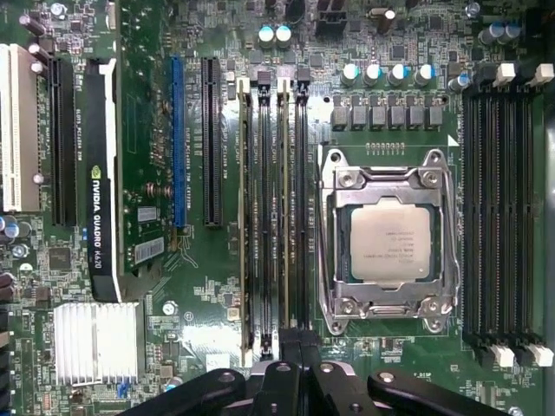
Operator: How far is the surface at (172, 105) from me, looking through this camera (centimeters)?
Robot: 17.8 cm.
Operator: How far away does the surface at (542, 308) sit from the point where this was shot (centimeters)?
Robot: 19.1 cm.
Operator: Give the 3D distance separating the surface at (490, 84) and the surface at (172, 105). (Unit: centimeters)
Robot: 16.6 cm.
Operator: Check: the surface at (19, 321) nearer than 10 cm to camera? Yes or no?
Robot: No.
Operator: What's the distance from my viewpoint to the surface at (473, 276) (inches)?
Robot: 7.5 in.
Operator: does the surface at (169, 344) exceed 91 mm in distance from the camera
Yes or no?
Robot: Yes.
